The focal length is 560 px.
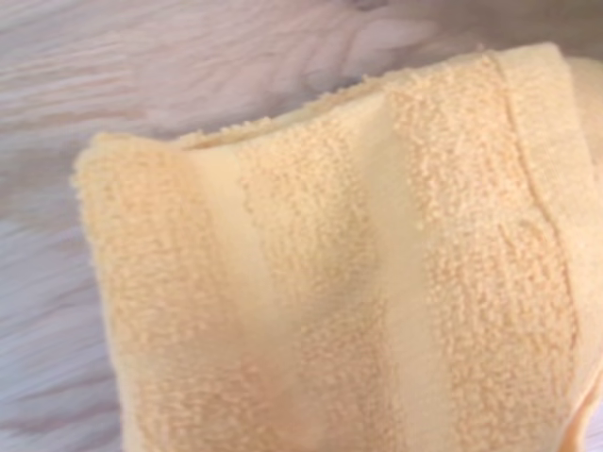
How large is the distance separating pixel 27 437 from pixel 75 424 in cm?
1.4

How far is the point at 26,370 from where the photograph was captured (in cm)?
16.9

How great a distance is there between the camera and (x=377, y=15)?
0.622 feet

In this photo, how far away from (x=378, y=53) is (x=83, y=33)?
0.313 feet

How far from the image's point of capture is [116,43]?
0.603ft

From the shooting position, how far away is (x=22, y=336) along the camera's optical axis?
0.564 feet

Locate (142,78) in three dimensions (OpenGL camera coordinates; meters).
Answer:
(-0.050, 0.047, -0.182)

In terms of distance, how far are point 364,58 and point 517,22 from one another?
5.4 centimetres

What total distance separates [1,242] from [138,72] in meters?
0.068

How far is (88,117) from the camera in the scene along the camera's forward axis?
0.588 feet

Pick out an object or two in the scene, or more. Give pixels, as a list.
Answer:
- towel (358,283)

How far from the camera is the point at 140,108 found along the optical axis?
180 millimetres

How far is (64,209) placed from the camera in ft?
0.581

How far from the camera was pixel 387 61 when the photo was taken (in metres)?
0.185

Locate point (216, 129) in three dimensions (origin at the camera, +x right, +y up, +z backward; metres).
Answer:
(-0.027, 0.030, -0.179)
